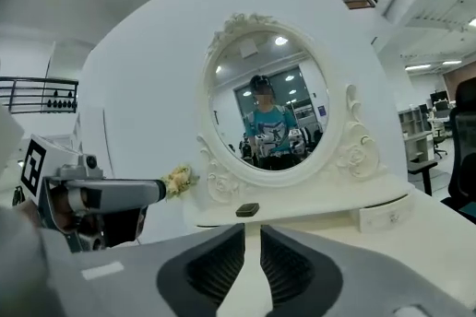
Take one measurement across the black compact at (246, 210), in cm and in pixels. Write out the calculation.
Real size ≈ 7.3 cm
Opposite edges: (236, 211), (258, 209)
Size in the image = sqrt((258 - 236)^2 + (211 - 209)^2) = 22 px
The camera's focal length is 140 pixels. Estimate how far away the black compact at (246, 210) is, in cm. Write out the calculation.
Distance from the camera = focal length * real size / size in the image = 140 * 7.3 / 22 = 46.5 cm
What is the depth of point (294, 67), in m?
0.448
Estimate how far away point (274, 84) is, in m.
0.484
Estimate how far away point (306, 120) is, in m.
0.466
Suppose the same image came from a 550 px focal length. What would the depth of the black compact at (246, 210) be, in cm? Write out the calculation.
Distance from the camera = focal length * real size / size in the image = 550 * 7.3 / 22 = 182.5 cm
